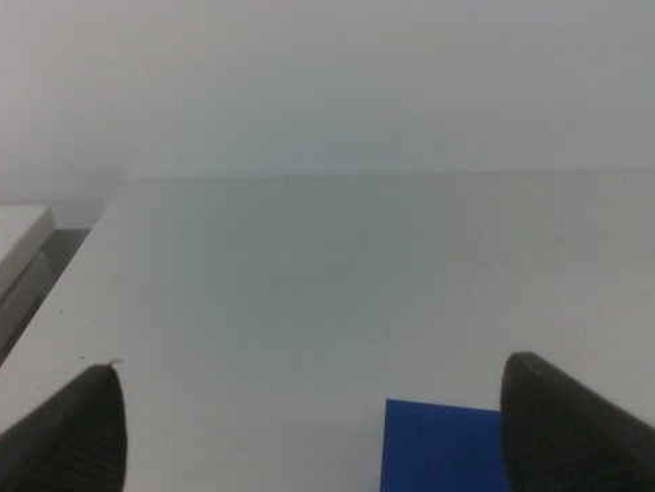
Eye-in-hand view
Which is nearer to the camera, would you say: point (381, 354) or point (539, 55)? point (381, 354)
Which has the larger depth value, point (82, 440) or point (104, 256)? point (104, 256)
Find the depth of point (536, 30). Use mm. 559 mm
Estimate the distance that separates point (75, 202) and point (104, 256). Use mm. 167 mm
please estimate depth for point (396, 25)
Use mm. 553 mm
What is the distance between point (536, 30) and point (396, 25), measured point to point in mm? 124 mm
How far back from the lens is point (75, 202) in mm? 636 mm
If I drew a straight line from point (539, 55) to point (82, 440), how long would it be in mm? 563 mm
